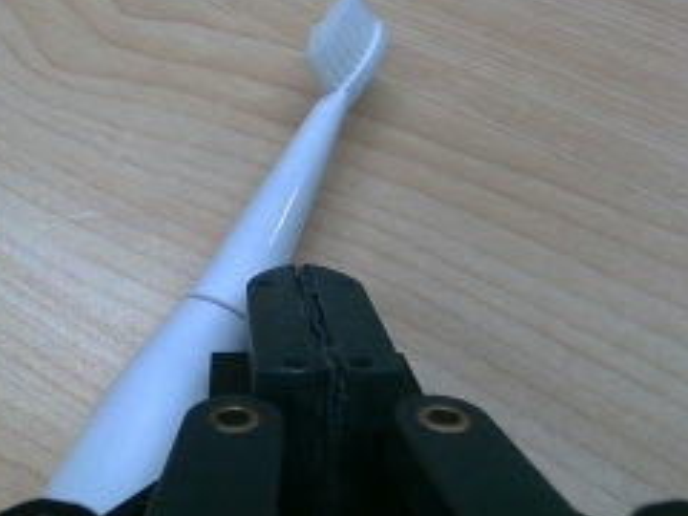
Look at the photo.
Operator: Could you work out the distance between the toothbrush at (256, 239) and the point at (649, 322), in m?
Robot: Close to 0.079 m.
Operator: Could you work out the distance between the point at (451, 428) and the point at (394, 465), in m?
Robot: Close to 0.007 m.
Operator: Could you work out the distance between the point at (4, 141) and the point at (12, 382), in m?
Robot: Close to 0.061 m.
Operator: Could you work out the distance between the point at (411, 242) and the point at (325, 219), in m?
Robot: Close to 0.019 m.
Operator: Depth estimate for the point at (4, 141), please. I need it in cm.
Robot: Roughly 13.8 cm.
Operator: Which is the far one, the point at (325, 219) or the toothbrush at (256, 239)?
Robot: I think the point at (325, 219).
